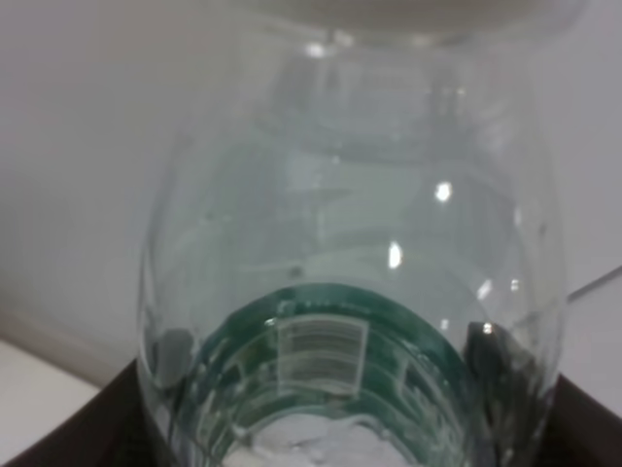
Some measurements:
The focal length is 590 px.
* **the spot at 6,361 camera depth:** 402 mm.
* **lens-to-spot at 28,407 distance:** 393 mm.
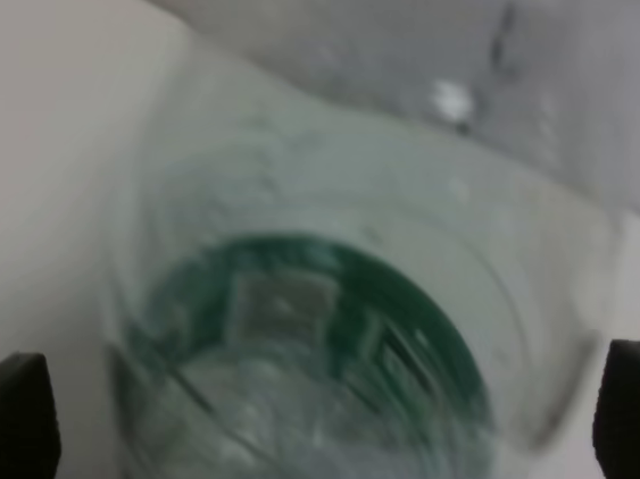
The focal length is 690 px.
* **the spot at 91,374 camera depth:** 160 mm.
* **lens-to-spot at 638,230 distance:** 248 mm.
